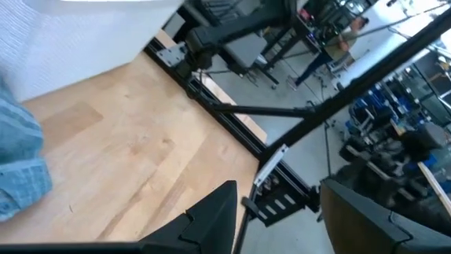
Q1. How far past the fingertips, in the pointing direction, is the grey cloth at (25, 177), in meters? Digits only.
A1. 0.17

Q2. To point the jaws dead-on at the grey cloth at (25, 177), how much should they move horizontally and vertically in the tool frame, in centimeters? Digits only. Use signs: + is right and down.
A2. -29, 9

